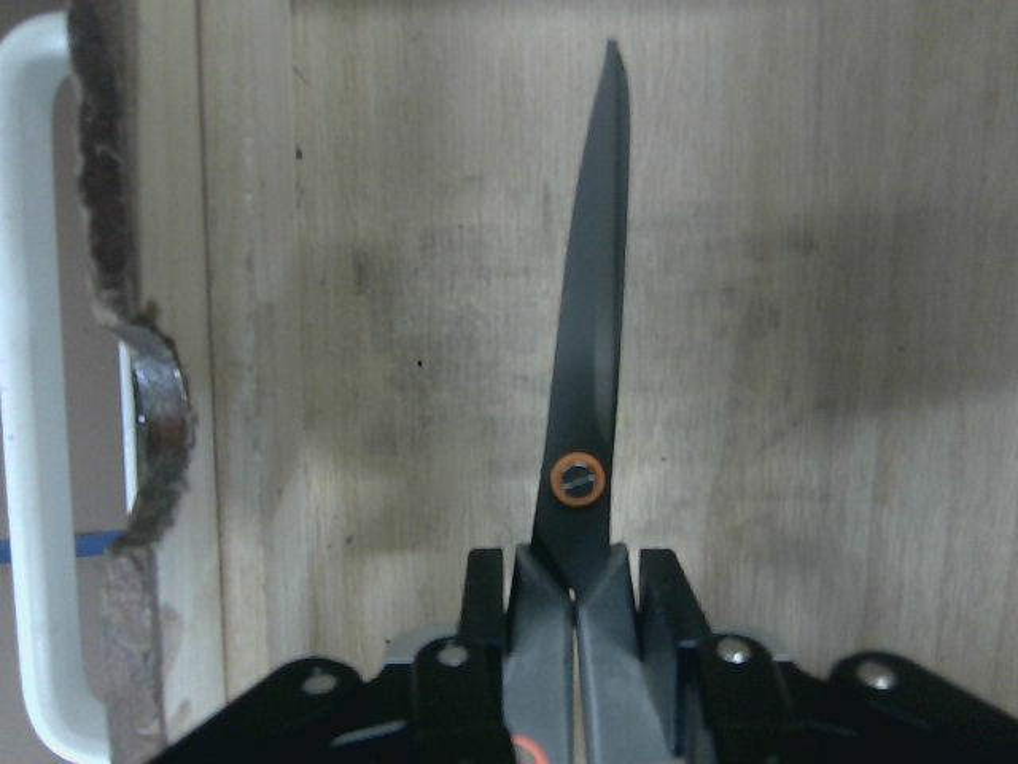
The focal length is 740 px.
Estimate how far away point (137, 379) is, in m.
0.134
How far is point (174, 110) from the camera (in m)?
0.134
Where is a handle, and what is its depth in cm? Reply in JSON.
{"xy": [66, 712], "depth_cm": 16.4}
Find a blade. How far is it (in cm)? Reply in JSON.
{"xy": [570, 537], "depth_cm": 14.3}
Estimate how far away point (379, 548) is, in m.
0.195
